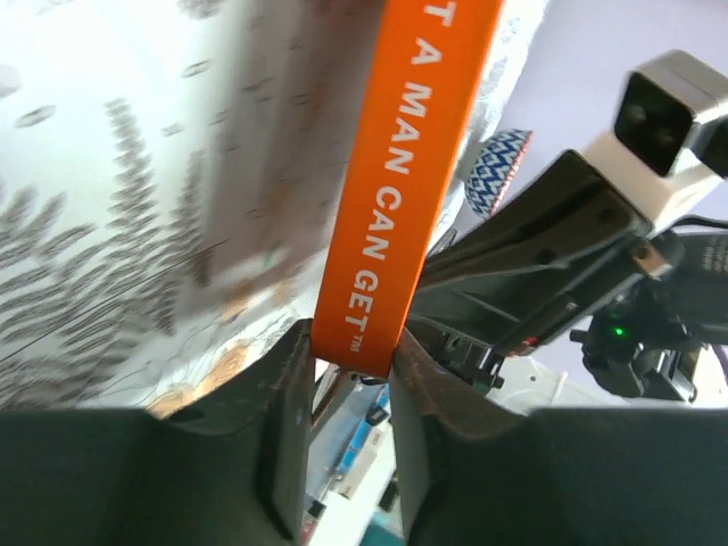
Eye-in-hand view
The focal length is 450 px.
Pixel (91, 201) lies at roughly 91 mm from the camera.
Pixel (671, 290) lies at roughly 258 mm from the camera.
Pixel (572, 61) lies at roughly 625 mm from the camera.
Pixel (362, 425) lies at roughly 904 mm from the camera.
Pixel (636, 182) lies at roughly 216 mm from the camera.
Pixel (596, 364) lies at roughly 322 mm from the camera.
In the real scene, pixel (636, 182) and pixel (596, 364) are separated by 158 mm, point to point.
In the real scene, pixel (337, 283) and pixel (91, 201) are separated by 59 mm, point to point.
